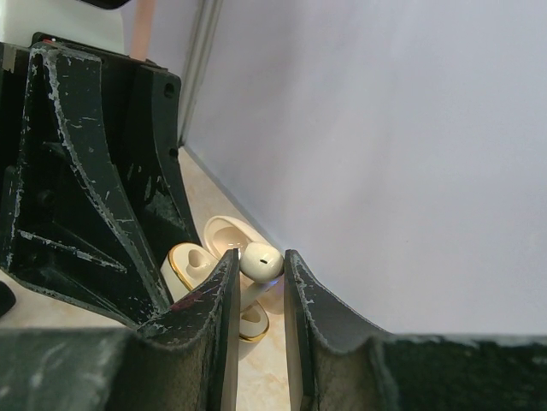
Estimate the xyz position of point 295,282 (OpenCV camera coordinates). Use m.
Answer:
(0.006, 0.023, 0.108)

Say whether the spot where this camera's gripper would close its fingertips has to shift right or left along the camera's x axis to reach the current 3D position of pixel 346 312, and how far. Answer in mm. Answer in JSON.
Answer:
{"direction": "right", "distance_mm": 20}

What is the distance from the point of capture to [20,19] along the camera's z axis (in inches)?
5.60

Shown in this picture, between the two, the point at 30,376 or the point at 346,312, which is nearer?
the point at 30,376

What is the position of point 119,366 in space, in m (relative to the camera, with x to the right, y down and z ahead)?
(-0.014, 0.014, 0.032)

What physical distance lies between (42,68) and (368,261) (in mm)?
565

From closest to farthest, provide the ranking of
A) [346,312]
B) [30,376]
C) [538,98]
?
[30,376], [346,312], [538,98]

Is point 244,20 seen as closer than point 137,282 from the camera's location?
No

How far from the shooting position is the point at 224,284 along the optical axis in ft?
0.35

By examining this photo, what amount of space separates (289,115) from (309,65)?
0.09 meters

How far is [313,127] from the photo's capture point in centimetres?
63.4

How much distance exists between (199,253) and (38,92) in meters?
0.09

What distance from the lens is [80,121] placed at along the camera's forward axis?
141mm

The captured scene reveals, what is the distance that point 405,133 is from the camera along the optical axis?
52.8cm

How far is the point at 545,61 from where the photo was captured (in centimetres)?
40.7

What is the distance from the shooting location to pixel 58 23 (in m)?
0.15

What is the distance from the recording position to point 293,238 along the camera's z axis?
727 mm

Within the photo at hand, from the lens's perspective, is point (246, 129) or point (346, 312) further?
point (246, 129)

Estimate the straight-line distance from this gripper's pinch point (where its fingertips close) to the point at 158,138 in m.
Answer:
0.08

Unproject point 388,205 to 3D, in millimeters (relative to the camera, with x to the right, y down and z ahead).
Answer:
(179, 1, 573)

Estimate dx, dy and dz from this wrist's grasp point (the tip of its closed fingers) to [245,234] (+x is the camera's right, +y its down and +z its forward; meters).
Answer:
(-0.008, -0.009, 0.011)

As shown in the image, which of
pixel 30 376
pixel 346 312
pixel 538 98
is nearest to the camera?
pixel 30 376

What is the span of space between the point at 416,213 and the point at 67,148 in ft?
1.65

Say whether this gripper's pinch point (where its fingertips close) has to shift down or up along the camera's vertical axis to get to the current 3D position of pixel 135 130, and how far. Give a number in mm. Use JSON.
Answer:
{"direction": "up", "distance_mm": 58}

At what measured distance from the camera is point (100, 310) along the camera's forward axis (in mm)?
157

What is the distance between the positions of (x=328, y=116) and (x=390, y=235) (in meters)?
0.22

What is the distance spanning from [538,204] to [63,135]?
0.50 metres
